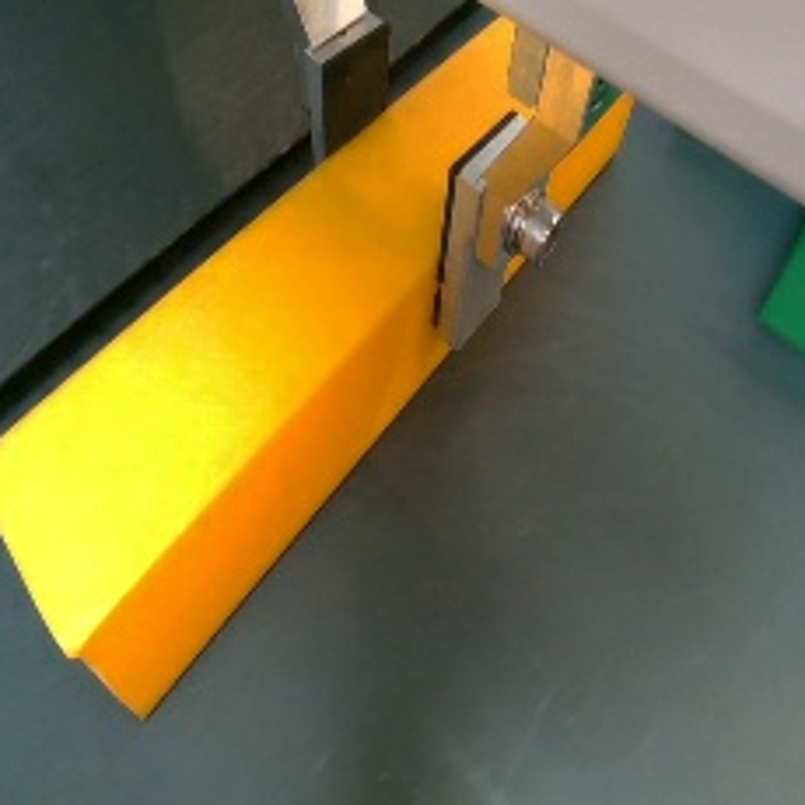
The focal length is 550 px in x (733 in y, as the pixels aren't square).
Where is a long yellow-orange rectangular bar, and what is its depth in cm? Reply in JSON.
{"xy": [148, 495], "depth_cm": 9.5}
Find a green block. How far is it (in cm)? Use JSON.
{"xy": [792, 313], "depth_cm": 15.3}
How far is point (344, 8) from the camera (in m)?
0.129
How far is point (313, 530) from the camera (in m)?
0.134
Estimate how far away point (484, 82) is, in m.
0.154
